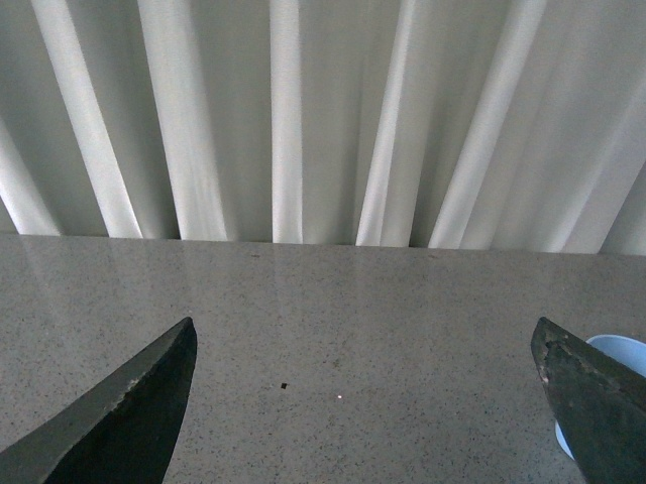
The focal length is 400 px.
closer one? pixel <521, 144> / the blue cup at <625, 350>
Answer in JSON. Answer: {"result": "blue cup at <625, 350>"}
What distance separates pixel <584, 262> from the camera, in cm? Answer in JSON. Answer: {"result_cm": 63.4}
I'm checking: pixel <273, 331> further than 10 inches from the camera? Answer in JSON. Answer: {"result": true}
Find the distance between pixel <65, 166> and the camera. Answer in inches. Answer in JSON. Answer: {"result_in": 24.8}
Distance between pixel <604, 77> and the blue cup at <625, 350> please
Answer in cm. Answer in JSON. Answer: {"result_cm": 37.3}
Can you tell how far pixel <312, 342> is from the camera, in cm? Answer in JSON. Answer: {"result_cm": 47.7}
